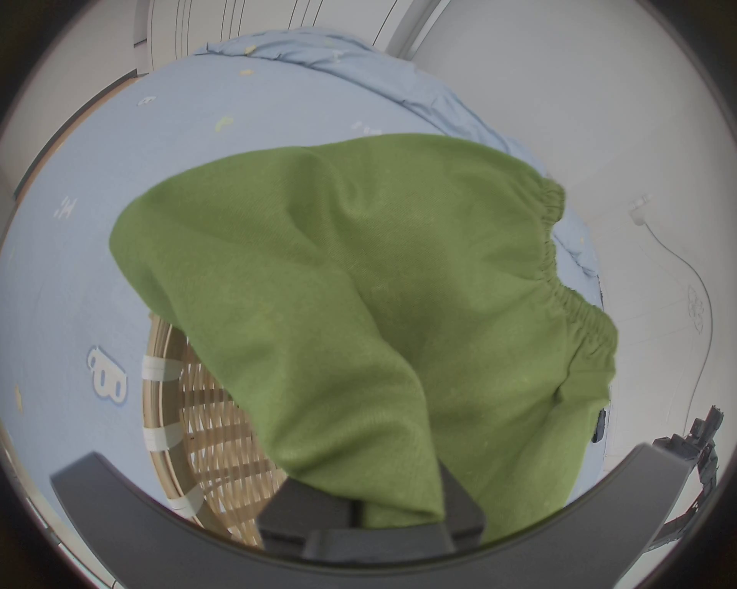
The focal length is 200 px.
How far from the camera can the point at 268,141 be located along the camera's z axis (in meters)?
0.181

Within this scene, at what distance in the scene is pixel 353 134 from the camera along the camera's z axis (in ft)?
0.774

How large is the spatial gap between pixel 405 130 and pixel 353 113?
0.101 m

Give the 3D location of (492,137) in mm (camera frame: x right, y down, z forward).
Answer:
(321, -406, 375)

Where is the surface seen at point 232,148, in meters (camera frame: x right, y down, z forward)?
(-0.150, -0.163, 0.162)

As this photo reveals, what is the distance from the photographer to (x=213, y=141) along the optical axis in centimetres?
15.5

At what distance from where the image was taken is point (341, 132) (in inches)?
9.03

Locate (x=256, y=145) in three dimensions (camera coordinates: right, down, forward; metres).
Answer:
(-0.126, -0.170, 0.174)

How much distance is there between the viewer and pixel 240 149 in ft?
0.540

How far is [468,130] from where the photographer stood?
368mm

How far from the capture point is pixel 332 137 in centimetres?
21.8

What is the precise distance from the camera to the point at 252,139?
0.174 m

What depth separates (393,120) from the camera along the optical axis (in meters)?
0.296
